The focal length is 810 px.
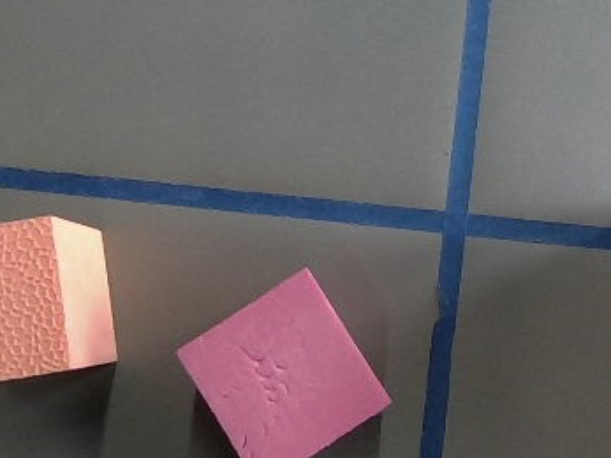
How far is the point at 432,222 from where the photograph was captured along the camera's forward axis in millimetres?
370

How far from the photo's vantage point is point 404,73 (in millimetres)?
377

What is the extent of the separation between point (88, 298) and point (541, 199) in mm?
205

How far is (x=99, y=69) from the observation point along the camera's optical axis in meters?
0.383

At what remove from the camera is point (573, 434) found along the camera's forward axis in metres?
0.360

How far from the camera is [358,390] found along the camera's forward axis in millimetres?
309

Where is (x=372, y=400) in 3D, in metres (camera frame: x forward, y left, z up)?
(0.309, -0.026, -0.066)

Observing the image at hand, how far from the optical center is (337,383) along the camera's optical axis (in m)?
0.309

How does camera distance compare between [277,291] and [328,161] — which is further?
[328,161]

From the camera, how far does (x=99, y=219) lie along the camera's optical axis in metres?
0.377

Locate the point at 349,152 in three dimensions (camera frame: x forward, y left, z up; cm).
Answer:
(37.5, -2.0, 3.5)

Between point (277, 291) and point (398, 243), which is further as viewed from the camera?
point (398, 243)

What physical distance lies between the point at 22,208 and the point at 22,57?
0.071 metres

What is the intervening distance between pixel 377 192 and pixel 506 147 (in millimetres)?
62

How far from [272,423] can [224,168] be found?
0.126 metres

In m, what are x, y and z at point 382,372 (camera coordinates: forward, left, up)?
(0.365, -0.035, -0.065)

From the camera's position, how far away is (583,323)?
0.364 meters

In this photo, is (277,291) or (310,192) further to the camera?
(310,192)

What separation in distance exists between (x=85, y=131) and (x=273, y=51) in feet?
0.312

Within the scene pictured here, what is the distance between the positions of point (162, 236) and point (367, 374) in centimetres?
12.2

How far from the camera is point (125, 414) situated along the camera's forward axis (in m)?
0.368
